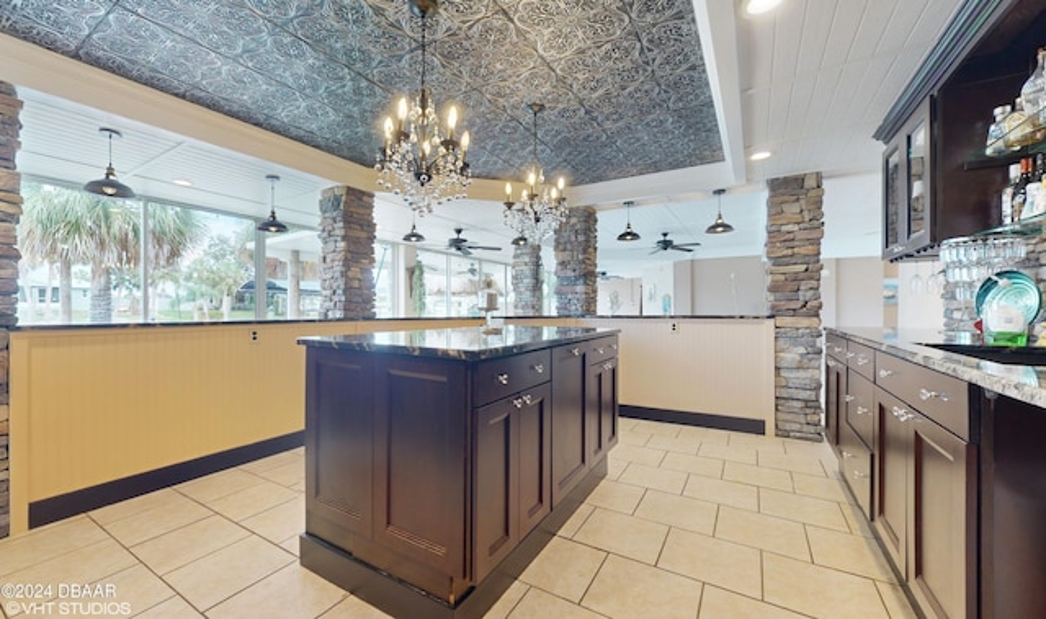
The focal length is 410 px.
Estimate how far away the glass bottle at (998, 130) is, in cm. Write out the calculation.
Edge pixels: (1000, 105), (996, 156)
Actual span ≈ 21.5 cm
Span in the image = √((1000 - 996)² + (156 - 105)²) = 51 px
Depth = focal length × actual span / span in the image = 410 × 21.5 / 51 = 172.8 cm
